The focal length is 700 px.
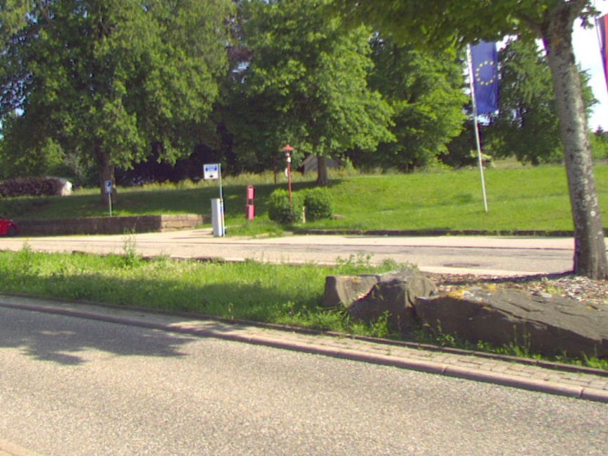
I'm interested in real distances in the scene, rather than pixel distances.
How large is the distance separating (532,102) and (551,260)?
61384mm

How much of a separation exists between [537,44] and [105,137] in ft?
92.0

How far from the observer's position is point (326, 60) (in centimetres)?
3785

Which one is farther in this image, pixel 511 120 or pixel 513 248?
pixel 511 120

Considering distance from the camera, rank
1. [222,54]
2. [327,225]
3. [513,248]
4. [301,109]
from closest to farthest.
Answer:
[513,248] → [327,225] → [222,54] → [301,109]

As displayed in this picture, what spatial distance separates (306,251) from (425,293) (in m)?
15.8

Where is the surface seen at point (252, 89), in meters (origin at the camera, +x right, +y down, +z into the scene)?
(-2.83, -7.38, 38.26)

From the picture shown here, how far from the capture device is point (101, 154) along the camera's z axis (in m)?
34.1

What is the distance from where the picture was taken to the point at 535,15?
8157 millimetres

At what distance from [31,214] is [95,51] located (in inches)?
406

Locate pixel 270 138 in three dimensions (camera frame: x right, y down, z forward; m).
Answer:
(-1.91, -4.76, 38.70)

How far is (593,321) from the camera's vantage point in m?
6.44

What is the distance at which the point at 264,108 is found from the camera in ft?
125

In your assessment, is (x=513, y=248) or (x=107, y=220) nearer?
(x=513, y=248)

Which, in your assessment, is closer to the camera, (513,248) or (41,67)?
(513,248)

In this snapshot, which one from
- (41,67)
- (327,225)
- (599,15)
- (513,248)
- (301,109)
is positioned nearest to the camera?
(599,15)

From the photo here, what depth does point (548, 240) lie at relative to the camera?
84.4ft

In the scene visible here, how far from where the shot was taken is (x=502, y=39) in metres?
8.55

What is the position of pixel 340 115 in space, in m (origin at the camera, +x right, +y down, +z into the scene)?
(1.92, -6.07, 39.65)

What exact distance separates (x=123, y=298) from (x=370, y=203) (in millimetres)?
32329

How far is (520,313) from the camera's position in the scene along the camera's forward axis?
6541 mm

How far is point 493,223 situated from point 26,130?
82.2 feet

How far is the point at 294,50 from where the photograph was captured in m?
38.0
